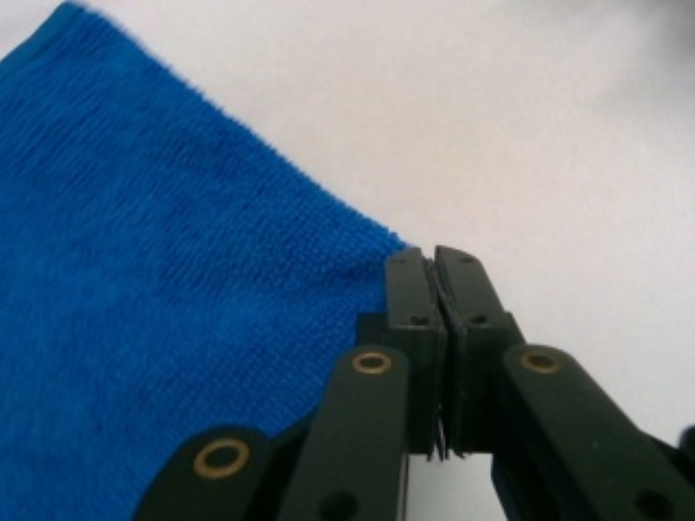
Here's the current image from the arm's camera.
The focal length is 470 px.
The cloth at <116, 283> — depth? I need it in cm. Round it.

About 11 cm from the camera.

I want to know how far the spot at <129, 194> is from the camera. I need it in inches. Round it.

Maybe 5 in.

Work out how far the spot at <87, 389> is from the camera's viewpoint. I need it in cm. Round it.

Its depth is about 10 cm.

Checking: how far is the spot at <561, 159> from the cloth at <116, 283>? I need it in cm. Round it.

approx 16 cm

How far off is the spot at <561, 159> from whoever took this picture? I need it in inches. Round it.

Its depth is about 7 in.

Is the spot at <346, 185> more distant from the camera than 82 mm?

yes

